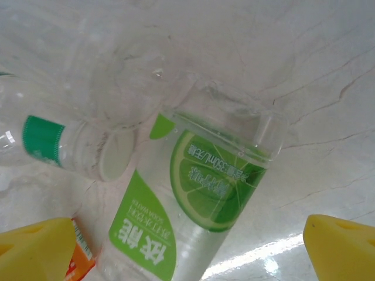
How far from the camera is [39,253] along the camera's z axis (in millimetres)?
73

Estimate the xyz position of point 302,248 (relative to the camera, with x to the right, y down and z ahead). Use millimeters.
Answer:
(72, 66, 140)

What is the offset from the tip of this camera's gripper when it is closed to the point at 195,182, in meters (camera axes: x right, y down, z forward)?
(0.003, -0.018, 0.006)

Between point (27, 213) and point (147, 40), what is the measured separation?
19.4 cm

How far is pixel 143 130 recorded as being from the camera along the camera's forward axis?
167 mm

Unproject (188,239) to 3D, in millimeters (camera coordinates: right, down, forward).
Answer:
(2, 44, 103)

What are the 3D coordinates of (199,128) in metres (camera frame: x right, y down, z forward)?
(0.006, -0.005, 0.097)

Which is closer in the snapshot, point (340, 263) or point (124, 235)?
point (340, 263)

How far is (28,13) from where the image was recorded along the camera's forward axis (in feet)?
0.618

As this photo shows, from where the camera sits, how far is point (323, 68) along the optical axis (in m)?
0.126

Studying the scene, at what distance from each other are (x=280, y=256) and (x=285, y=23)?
0.464 ft

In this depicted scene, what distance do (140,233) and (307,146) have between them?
0.341 ft

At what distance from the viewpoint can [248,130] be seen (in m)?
0.098

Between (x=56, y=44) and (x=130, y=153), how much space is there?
10.8 centimetres

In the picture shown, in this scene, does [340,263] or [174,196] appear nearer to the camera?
[340,263]

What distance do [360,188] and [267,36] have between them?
0.332 feet

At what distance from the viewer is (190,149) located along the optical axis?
3.87 inches

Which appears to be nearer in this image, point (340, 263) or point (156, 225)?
point (340, 263)

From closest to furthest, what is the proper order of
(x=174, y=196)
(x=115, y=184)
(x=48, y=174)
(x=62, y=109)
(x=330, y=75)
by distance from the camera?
(x=174, y=196)
(x=330, y=75)
(x=62, y=109)
(x=115, y=184)
(x=48, y=174)

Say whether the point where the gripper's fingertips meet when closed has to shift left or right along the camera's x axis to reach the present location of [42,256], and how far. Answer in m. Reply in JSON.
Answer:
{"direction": "left", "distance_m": 0.048}

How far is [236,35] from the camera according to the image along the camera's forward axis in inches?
5.47

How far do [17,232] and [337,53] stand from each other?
0.545 ft

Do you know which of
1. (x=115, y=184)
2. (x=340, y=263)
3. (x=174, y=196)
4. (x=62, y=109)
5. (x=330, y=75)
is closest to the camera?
(x=340, y=263)

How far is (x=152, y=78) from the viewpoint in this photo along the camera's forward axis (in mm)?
159

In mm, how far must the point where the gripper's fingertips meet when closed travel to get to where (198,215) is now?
9

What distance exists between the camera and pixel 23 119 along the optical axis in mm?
139

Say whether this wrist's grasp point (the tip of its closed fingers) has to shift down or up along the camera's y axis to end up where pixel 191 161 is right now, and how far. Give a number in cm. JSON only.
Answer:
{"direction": "up", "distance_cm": 2.7}
